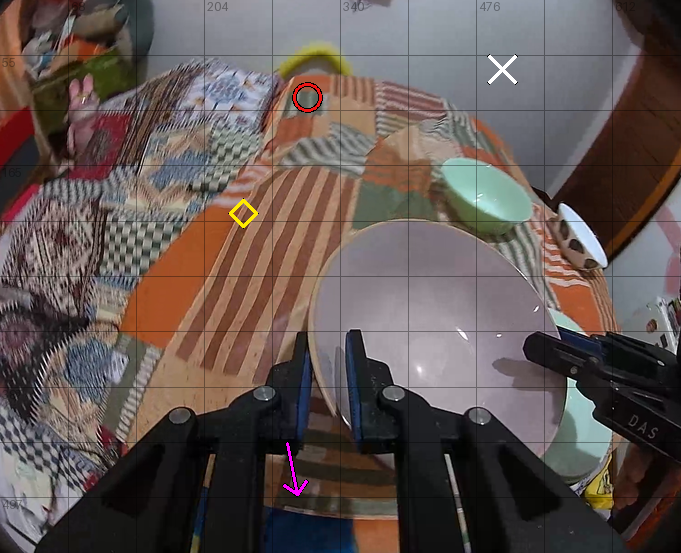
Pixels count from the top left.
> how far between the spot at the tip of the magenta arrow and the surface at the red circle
696 millimeters
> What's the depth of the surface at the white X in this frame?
1083 millimeters
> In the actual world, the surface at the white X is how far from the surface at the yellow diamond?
1743 millimeters
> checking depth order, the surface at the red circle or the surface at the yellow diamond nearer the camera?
The surface at the yellow diamond
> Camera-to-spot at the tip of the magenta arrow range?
142 millimeters
